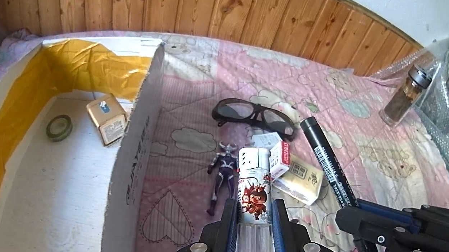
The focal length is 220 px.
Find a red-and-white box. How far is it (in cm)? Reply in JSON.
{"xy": [280, 151], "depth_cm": 25.6}
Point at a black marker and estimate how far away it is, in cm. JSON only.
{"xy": [314, 135], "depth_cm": 16.4}
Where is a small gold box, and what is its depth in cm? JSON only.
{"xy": [109, 117], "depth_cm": 23.8}
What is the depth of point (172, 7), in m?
0.445
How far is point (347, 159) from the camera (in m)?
0.386
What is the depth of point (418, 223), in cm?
12.0
